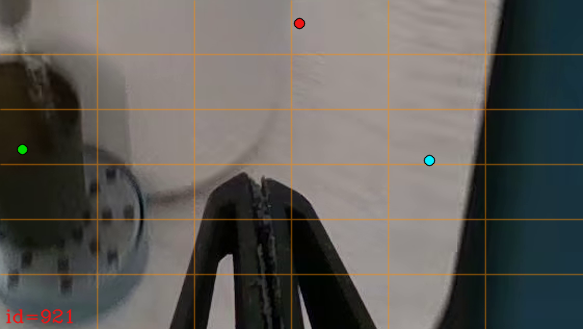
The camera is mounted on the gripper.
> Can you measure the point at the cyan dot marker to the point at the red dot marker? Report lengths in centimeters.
17.2 cm.
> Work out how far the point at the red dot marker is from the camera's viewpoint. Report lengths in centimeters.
62.1 cm.
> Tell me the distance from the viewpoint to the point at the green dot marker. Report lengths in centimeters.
36.3 cm.
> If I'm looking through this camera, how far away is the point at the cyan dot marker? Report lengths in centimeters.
56.0 cm.
